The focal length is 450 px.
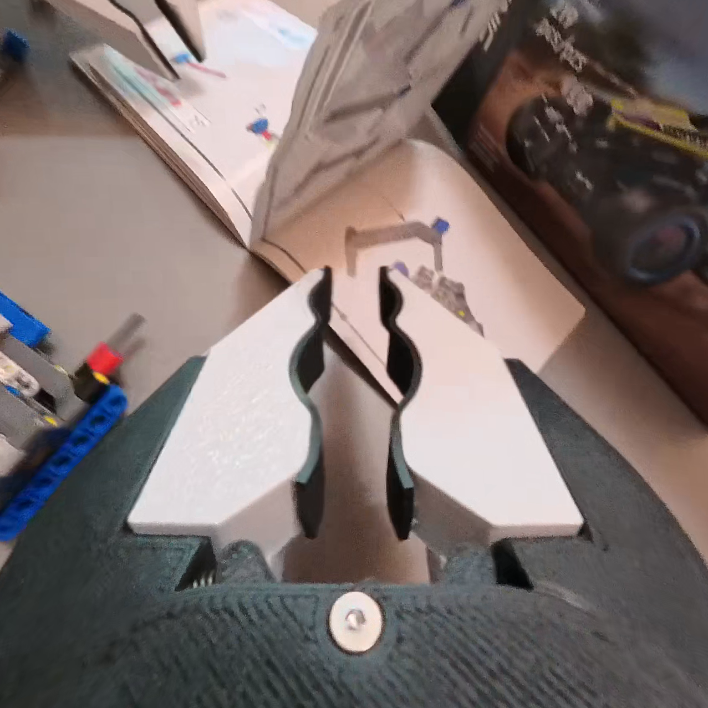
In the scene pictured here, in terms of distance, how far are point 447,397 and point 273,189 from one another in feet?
0.381

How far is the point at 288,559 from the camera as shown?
0.566 ft

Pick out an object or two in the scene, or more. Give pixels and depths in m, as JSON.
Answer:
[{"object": "booklet", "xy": [399, 55], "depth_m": 0.136}]

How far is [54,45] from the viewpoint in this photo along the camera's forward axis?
20.7cm

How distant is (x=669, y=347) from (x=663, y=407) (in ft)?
0.105

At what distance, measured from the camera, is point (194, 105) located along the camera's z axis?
202mm

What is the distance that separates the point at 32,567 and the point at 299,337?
2.27 inches

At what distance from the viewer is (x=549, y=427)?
8.0 centimetres

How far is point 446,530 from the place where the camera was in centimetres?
7.2

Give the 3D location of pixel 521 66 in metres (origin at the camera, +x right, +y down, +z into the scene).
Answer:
(0.070, -0.121, 0.174)

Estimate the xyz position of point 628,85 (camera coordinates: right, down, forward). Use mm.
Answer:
(97, -95, 147)

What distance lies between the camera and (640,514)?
6.7 cm

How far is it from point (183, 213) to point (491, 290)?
0.149 meters

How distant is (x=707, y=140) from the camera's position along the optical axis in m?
0.140

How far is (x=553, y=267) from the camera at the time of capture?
0.736ft
